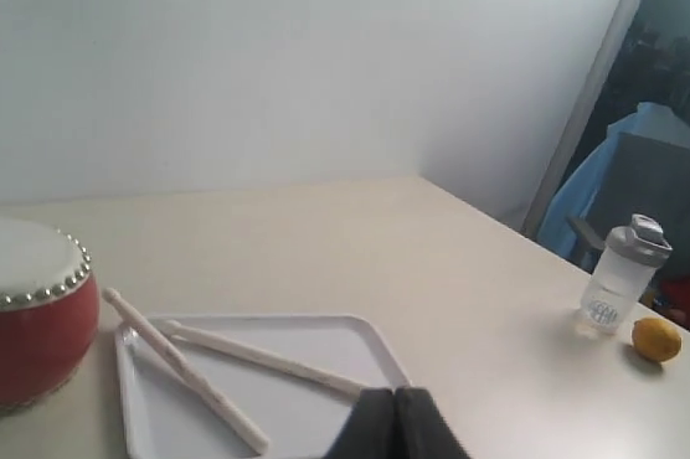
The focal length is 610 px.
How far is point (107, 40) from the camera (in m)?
0.681
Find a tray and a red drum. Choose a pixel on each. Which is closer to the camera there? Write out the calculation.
Tray: at (175, 439), depth ≈ 46.5 cm
Red drum: at (46, 307), depth ≈ 41.8 cm
Compare the depths: 41.8 < 46.5
Closer: red drum
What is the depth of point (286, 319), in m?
0.639
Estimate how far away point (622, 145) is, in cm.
161.2
